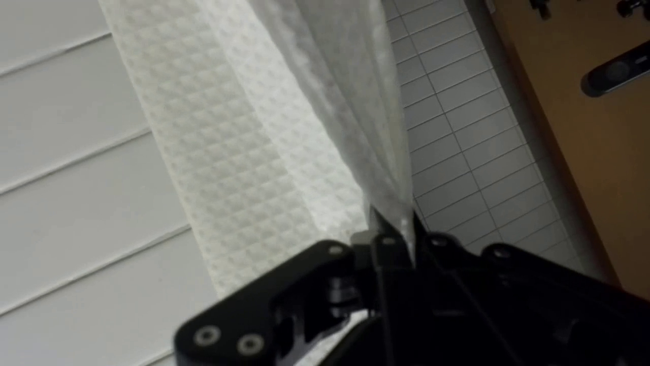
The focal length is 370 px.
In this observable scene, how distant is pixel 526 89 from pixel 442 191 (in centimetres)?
42.0

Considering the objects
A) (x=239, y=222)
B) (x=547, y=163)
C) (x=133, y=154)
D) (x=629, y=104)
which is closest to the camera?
(x=239, y=222)

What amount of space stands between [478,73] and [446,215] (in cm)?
51.9

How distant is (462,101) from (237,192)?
1245mm

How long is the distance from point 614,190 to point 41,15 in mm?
1449

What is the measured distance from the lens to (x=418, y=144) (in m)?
1.300

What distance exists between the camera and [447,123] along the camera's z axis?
1294mm

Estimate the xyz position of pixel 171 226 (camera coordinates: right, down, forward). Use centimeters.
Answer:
(-10.8, 3.0, 26.1)

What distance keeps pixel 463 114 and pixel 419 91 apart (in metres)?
0.171

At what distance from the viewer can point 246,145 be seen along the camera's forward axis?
9.13 inches

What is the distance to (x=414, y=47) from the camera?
1326 mm

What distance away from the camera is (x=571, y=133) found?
3.817 ft

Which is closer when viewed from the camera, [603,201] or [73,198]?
[73,198]

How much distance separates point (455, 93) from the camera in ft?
4.311

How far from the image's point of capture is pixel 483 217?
49.88 inches

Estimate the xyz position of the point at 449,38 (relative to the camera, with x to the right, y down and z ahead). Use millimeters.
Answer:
(442, -516, 1333)

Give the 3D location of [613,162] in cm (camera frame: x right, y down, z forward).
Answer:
(90.2, -6.3, 116.7)

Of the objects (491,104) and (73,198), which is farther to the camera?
(491,104)

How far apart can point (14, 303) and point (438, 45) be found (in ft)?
4.485

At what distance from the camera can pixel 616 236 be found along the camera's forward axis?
1.201 metres

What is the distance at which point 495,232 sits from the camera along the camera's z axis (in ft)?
4.166

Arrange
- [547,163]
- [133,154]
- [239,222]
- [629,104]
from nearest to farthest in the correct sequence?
1. [239,222]
2. [133,154]
3. [629,104]
4. [547,163]

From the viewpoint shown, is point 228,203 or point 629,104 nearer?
point 228,203
